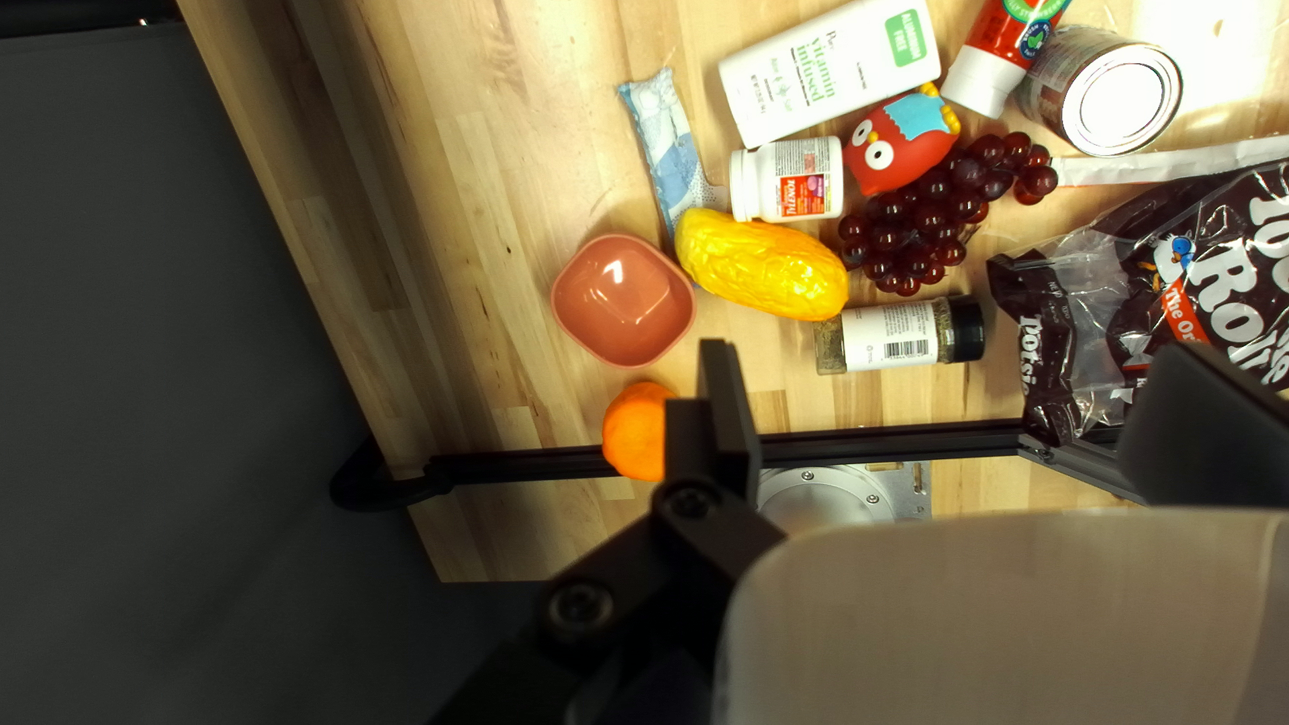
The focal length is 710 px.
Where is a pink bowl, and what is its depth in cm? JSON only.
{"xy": [623, 301], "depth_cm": 52.1}
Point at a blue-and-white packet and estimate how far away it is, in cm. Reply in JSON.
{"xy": [660, 134], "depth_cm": 45.4}
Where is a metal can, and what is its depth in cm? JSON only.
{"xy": [1120, 97], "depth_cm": 34.2}
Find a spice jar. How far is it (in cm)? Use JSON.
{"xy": [899, 335], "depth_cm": 46.4}
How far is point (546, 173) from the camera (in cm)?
49.4
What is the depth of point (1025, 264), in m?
0.43
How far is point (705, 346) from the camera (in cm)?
13.6
